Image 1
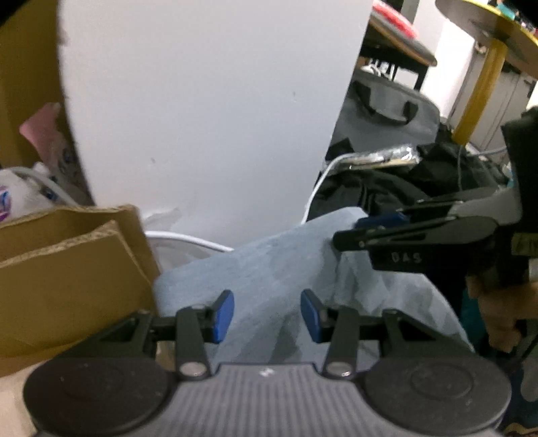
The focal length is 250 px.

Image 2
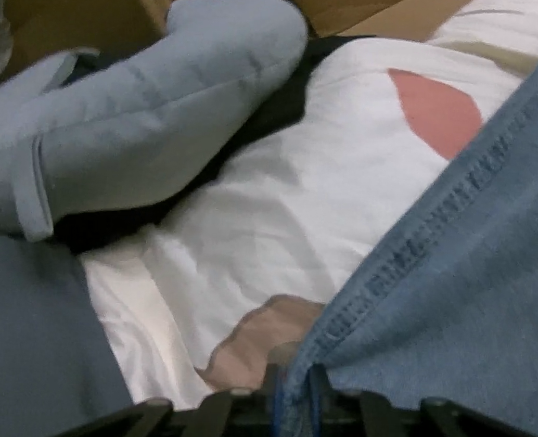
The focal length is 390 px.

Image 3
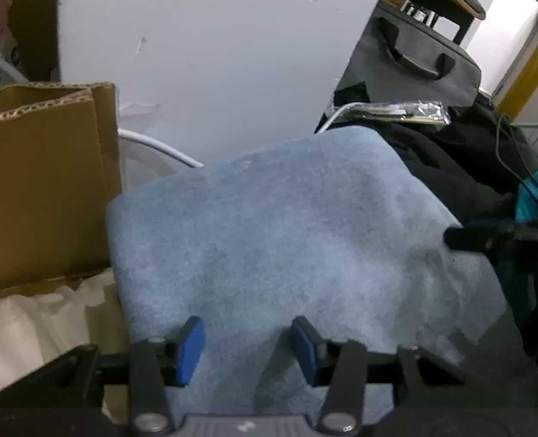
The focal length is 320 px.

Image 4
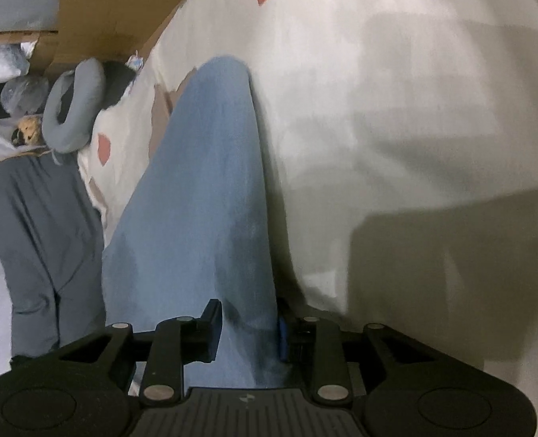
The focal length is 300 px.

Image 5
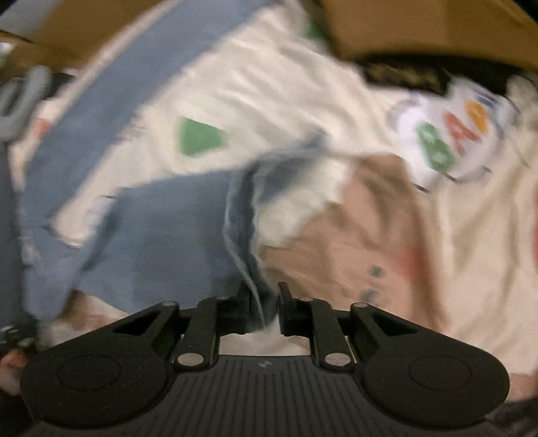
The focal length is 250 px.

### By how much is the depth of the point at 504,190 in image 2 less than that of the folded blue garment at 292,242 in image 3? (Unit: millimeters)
37 millimeters

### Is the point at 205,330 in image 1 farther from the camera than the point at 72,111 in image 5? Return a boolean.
false

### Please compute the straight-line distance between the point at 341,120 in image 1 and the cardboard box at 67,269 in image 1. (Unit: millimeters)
around 507 millimeters

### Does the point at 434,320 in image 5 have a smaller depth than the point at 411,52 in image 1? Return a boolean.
true

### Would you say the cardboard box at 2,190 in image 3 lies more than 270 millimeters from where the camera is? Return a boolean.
false

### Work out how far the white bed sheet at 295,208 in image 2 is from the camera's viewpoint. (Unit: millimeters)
around 187 millimeters

